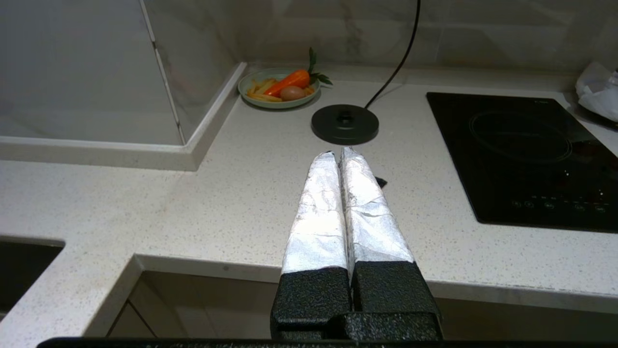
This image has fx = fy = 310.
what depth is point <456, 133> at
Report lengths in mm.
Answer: 649 millimetres
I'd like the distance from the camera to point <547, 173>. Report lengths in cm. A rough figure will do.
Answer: 55 centimetres
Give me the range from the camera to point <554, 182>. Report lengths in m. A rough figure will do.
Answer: 0.53 metres
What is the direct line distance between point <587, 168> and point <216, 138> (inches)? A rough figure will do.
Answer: 27 inches
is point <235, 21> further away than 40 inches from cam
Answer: No
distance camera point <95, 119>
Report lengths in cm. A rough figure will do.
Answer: 52 centimetres
